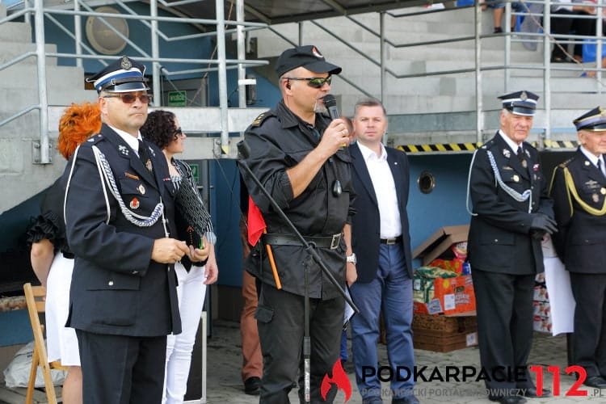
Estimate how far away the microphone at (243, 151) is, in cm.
439.8
